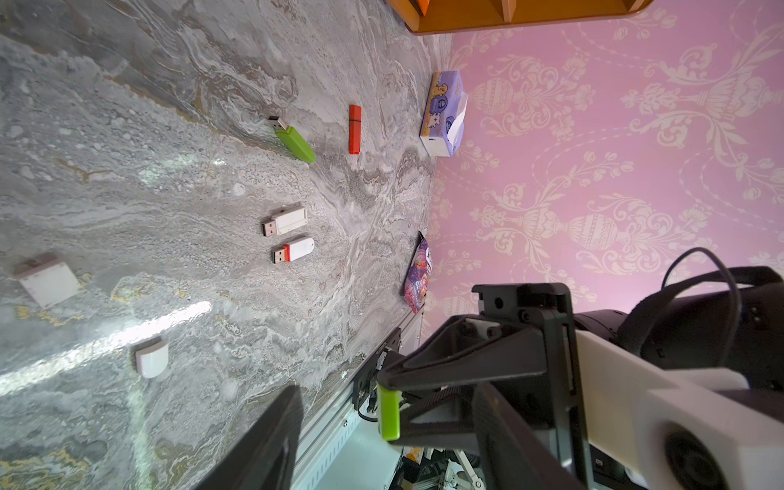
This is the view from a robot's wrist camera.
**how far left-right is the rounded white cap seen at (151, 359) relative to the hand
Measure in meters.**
0.159 to the left

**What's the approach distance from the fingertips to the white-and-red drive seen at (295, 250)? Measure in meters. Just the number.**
0.192

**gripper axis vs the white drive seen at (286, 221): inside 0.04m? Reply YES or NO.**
NO

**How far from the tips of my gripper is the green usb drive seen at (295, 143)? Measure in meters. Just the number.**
0.221

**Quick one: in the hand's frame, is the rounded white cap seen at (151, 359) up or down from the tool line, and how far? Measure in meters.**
0.061 down

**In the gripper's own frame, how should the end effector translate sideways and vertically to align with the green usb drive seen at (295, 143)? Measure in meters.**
0.085 to the left, then 0.049 up

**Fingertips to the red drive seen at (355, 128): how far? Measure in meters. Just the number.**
0.316

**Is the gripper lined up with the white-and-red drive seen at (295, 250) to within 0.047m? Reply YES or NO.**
NO

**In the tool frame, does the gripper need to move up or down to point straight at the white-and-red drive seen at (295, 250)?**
down

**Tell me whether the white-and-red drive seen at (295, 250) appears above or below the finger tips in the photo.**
above

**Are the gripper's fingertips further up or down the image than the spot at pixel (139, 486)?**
up

